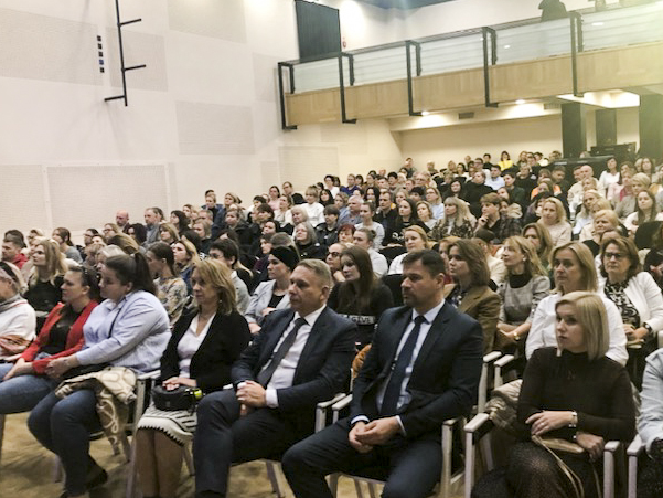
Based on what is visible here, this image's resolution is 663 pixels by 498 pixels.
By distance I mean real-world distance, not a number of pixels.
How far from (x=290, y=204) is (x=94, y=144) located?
3224 mm

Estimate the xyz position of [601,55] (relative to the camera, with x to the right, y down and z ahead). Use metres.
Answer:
(4.00, -2.86, 10.19)

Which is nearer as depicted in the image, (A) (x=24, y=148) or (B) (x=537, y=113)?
(A) (x=24, y=148)

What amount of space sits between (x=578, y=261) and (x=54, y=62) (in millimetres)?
9692

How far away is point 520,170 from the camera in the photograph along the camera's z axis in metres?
10.8

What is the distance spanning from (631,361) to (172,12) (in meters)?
11.2

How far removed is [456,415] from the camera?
8.31 ft

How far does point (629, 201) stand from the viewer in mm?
7367

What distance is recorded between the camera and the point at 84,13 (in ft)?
36.4

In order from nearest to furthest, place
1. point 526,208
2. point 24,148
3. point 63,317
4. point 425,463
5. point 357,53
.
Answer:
1. point 425,463
2. point 63,317
3. point 526,208
4. point 24,148
5. point 357,53

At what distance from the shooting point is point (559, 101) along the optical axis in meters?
12.4

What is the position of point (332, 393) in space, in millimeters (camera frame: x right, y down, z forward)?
(6, 612, 2942)

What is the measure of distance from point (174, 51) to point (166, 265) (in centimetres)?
898

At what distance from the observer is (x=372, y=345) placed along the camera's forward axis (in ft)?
9.20

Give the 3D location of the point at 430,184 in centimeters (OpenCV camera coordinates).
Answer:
(127, -82, 890)

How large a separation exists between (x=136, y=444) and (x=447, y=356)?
4.75 feet

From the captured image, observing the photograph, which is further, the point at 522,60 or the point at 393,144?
the point at 393,144

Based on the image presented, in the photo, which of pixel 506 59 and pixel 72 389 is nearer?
pixel 72 389

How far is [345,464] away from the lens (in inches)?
102

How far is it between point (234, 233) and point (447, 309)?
502 centimetres

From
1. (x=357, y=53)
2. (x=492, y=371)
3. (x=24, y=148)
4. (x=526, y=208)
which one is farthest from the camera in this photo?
(x=357, y=53)

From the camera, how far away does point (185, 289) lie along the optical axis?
443cm

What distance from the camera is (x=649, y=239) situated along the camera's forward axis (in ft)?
16.7
